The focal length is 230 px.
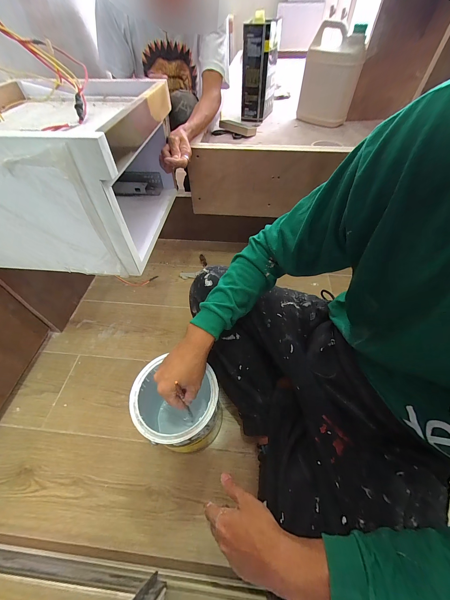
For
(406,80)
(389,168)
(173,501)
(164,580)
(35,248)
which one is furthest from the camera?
(406,80)

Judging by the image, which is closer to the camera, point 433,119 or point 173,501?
point 433,119

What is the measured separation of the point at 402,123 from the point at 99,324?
0.834 metres

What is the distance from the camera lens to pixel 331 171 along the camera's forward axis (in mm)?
640

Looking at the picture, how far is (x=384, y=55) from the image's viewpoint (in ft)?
2.252

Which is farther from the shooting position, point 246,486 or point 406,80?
point 406,80

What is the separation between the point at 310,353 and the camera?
1.609 ft

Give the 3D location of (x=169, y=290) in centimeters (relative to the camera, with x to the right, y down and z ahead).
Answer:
(-20.3, -3.5, 85.5)

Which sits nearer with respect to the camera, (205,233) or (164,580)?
(164,580)

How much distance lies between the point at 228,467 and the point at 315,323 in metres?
0.381

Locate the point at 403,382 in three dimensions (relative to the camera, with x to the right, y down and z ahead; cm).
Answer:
(25.1, 11.6, 33.1)

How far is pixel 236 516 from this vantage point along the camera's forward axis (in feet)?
1.067

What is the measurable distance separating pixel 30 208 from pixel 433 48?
1.158 m

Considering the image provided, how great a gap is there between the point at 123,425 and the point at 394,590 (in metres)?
0.551

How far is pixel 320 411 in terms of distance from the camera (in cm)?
43.6

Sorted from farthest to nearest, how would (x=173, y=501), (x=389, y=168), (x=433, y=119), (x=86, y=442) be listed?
(x=86, y=442), (x=173, y=501), (x=389, y=168), (x=433, y=119)

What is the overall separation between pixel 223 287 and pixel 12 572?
1.677 ft

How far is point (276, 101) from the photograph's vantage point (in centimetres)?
97.6

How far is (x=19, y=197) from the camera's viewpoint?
367 mm

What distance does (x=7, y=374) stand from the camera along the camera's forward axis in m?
0.590

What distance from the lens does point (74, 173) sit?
32.5cm

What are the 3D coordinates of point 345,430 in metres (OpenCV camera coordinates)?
(0.208, 0.226, 0.407)

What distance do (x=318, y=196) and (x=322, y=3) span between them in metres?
1.949
